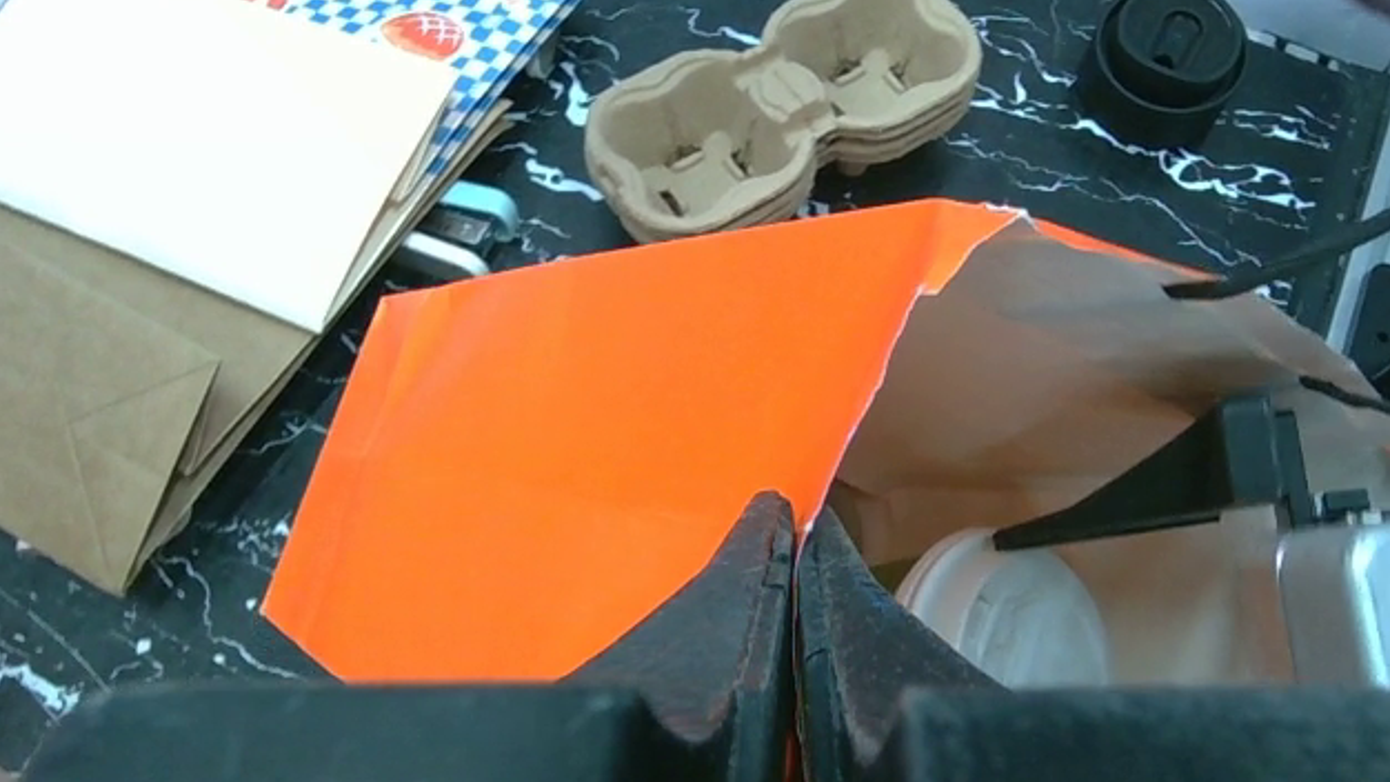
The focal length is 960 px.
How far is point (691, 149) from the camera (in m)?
0.53
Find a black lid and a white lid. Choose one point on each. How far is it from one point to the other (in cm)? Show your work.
Black lid: pixel (1162, 67), depth ≈ 53.1 cm
White lid: pixel (1004, 603), depth ≈ 29.4 cm
Difference across the image ≈ 28.2 cm
Depth difference = 53.1 - 29.4 = 23.7 cm
Straight-line distance = √(difference across the image² + depth difference²) = √(28.2² + 23.7²) = 36.8 cm
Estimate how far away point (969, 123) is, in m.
0.58
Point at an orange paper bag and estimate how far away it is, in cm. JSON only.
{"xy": [554, 396], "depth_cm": 21.1}
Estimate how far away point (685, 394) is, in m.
0.18
